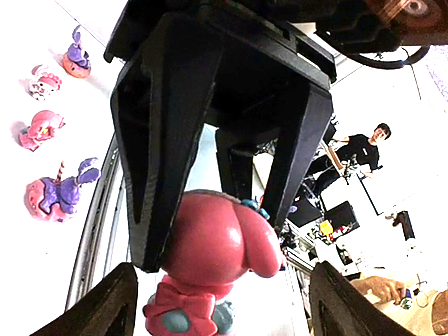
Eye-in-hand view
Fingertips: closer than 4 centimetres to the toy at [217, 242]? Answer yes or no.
Yes.
